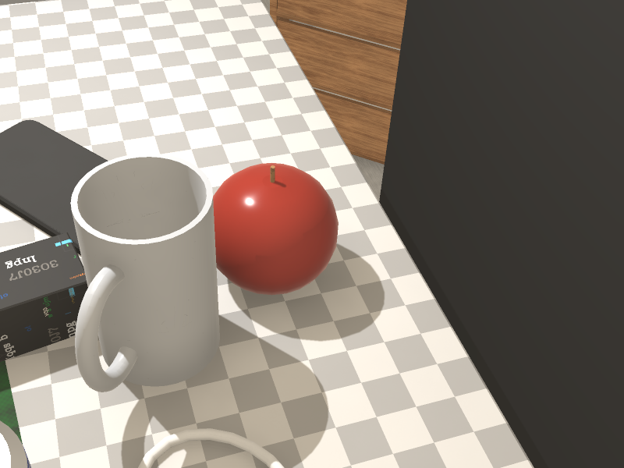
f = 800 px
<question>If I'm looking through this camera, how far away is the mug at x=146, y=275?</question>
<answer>0.367 meters</answer>
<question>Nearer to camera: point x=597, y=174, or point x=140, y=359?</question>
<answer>point x=140, y=359</answer>
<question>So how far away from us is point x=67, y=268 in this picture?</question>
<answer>0.431 meters</answer>
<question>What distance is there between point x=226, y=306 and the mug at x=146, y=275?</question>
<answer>0.107 meters</answer>
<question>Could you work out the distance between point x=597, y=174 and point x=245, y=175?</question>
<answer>0.295 meters</answer>
